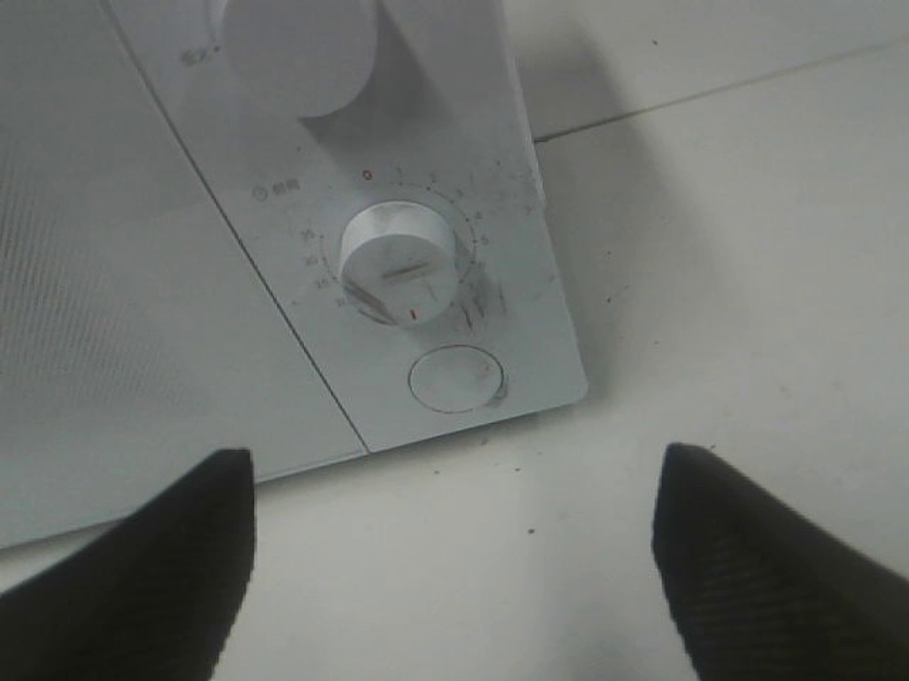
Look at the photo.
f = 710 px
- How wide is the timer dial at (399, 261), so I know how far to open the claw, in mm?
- About 34 mm
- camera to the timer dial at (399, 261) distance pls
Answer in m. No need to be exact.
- About 0.21 m
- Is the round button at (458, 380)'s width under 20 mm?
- No
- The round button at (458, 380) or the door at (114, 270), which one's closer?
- The door
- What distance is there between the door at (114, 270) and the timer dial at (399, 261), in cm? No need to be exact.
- About 9 cm
